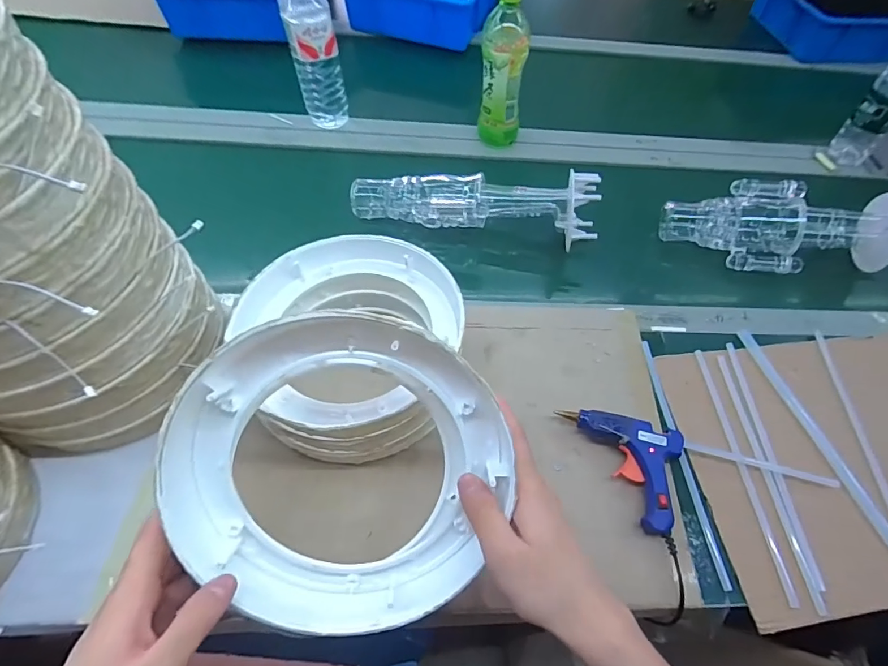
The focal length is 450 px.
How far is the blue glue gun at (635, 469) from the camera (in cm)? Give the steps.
Edge pixels: (570, 411), (665, 537)
Actual span: about 15.8 cm
Span in the image = sqrt((665 - 570)^2 + (537 - 411)^2) = 158 px
Distance = focal length * actual span / span in the image = 450 * 15.8 / 158 = 45.0 cm
